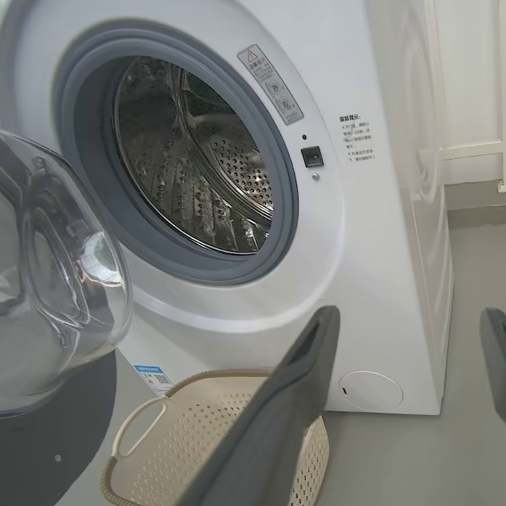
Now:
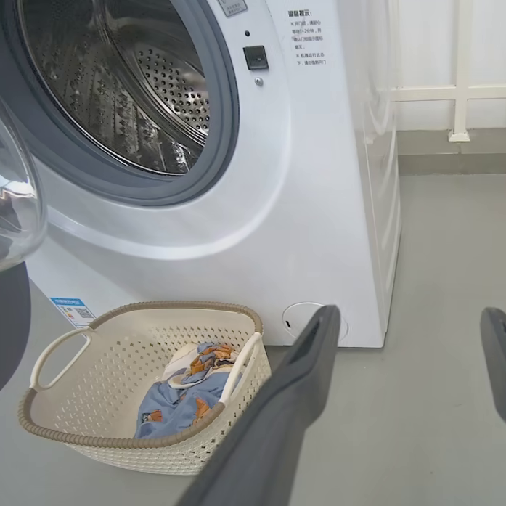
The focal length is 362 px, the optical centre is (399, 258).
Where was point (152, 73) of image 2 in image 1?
[225, 160]
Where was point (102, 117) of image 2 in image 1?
[183, 203]
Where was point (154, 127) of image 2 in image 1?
[227, 206]
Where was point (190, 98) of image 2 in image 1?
[257, 179]
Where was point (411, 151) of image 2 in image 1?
[461, 205]
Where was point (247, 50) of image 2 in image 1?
[304, 151]
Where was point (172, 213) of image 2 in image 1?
[240, 291]
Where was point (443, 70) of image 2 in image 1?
[488, 125]
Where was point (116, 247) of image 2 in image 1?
[191, 321]
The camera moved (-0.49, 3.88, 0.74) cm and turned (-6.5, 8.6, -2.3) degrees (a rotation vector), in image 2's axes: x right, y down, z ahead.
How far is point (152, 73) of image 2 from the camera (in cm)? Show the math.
In image 1: (225, 160)
Lens distortion: too large to triangulate
Depth ≈ 55.8 cm
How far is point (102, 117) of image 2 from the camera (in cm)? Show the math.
In image 1: (183, 203)
Lens distortion: too large to triangulate
Depth ≈ 50.3 cm
